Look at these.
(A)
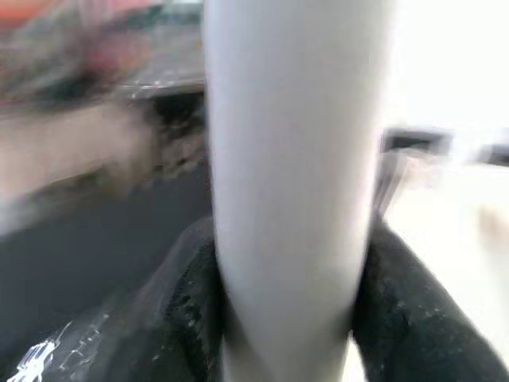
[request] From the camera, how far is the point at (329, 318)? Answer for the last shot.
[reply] About 2.6 inches from the camera.
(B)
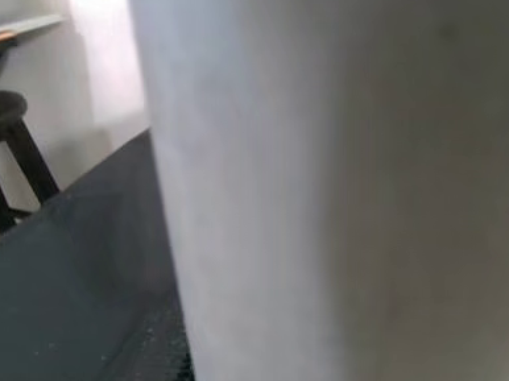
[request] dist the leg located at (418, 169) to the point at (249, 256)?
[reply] That's roughly 0.8 inches.
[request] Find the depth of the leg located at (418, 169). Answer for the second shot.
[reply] Looks like 1.9 inches.
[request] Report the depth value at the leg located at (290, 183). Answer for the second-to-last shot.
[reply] 2.2 inches from the camera.
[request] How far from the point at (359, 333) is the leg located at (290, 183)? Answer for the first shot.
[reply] Estimated: 1.5 inches.
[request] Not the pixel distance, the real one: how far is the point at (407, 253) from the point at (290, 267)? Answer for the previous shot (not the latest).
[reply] ~1.0 inches
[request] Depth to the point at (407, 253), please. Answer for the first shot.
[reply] Close to 2.6 inches.
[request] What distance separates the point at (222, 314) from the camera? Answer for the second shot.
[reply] Somewhere near 2.5 inches.
